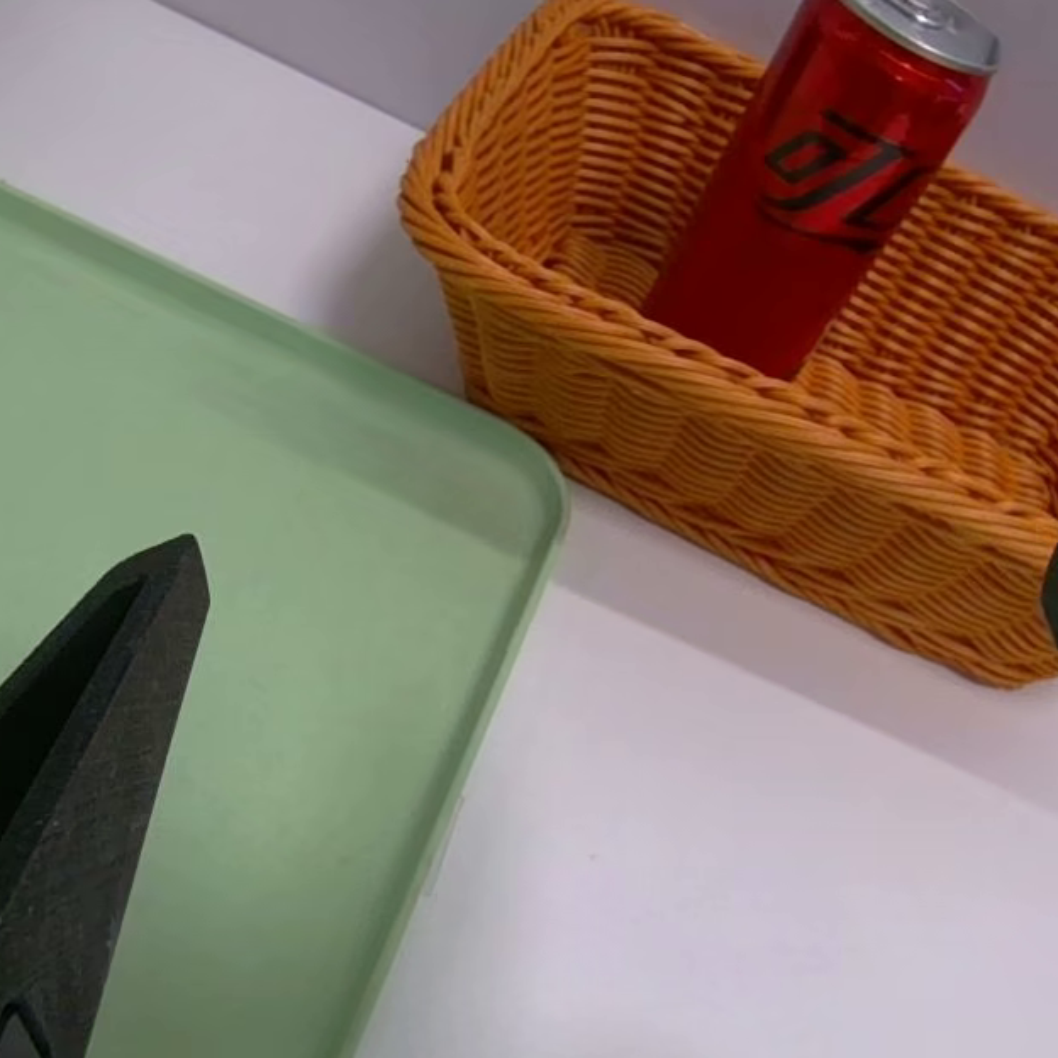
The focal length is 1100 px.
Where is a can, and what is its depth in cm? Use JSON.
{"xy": [814, 187], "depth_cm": 30.0}
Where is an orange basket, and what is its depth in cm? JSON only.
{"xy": [789, 473], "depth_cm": 32.2}
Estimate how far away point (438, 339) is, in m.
0.400
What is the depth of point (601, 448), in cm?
36.1
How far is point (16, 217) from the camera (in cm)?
36.1
